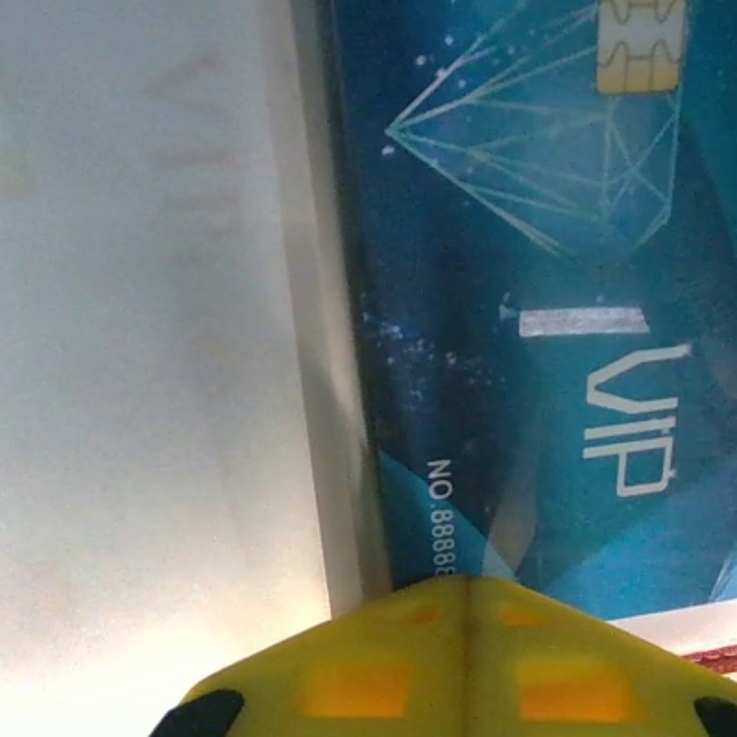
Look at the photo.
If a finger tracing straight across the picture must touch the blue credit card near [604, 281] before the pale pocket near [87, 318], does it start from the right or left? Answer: right
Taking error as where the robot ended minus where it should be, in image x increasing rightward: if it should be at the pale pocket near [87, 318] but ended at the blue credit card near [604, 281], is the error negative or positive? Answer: positive
